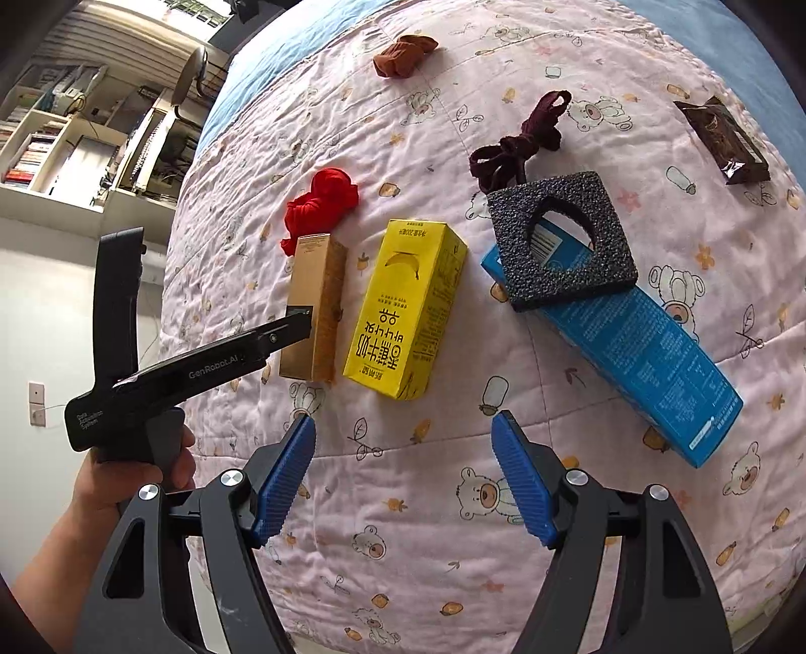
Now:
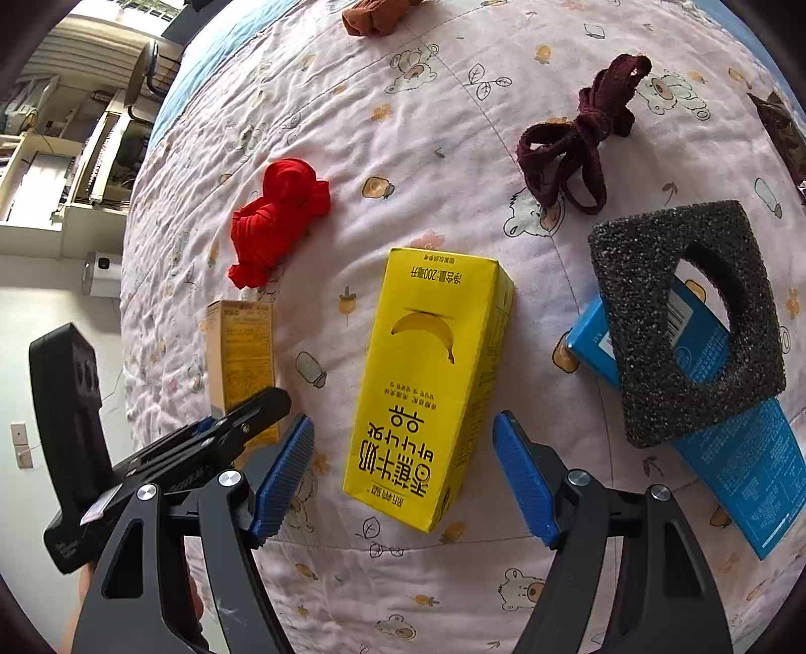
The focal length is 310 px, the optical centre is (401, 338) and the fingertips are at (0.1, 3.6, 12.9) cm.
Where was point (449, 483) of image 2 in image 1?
[412, 365]
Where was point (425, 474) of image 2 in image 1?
[397, 352]
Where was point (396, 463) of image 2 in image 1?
[380, 347]
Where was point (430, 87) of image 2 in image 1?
[431, 122]
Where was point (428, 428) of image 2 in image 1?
[401, 320]
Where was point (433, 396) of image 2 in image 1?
[405, 300]
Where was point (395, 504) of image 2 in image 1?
[376, 378]
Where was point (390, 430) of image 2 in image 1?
[378, 325]
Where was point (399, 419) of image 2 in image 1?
[384, 317]
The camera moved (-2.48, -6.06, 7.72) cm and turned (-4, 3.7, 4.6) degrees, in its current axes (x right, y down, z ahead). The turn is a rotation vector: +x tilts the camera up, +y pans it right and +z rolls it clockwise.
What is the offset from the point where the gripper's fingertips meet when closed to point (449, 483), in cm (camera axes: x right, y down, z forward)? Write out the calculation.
In image 1: (412, 365)
Lens distortion: too large to triangulate
Estimated depth ~ 12.2 cm
Right of the camera ~ 2.1 cm
Down from the camera ~ 6.3 cm
From the fingertips = (right, down, depth) - fingertips = (2.1, 6.3, 12.2) - (0.1, 3.6, 12.9) = (2.0, 2.7, -0.7) cm
Would closing now pinch that exact spot? no
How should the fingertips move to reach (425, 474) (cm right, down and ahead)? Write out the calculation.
In image 1: (397, 352)
Lens distortion: small
Corrected for the turn = (397, 352) rotated by (4, -3.7, -4.6) degrees = (377, 331)
Disparity in y = 331 - 474 = -143 px
Pixels from centre = 331 - 338 = -7 px
Depth = (focal length * move down - pixels from centre * move ahead) / disparity = (310 * (-6.06) - (-7) * 7.72) / (-143) = (-1878.6 - (-54.04)) / (-143) = -1824.56 / (-143) = 12.8 cm
Right of the camera ~ 1.1 cm
Down from the camera ~ 6.1 cm
From the fingertips = (right, down, depth) - fingertips = (1.1, 6.1, 12.8) - (0.1, 3.6, 12.9) = (1.0, 2.5, -0.1) cm
Would closing now pinch that exact spot? no
